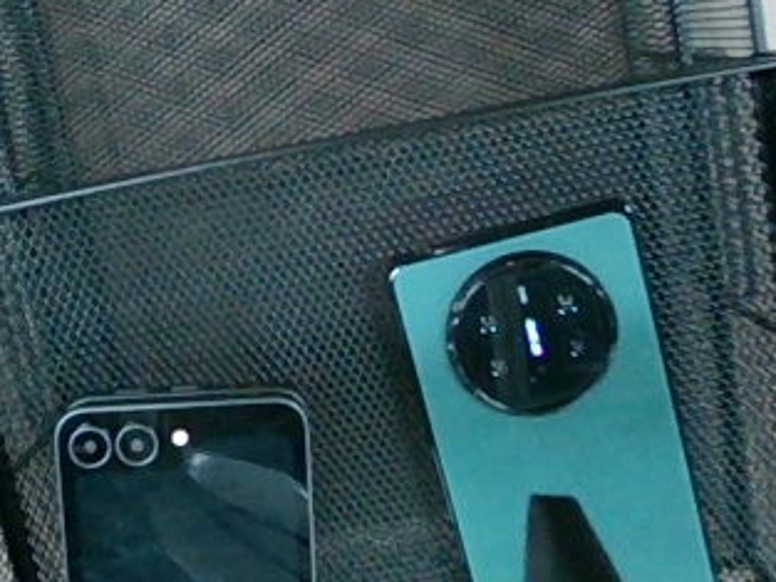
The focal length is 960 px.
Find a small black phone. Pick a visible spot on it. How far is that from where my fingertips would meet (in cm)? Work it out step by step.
Where the fingertips would meet: at (255, 518), depth: about 16.4 cm
Small black phone: at (182, 486), depth: about 27.2 cm
Forward = object depth - fingertip depth = 27.2 - 16.4 = 10.8 cm
Right of the fingertips: about -2.8 cm
Down from the fingertips: about 3.0 cm
Total distance = sqrt(forward^2 + right^2 + down^2) = sqrt(10.8^2 + (-2.8)^2 + 3.0^2) = 11.6 cm
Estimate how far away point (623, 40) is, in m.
0.39
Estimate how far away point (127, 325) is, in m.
0.40
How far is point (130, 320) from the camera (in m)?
0.40
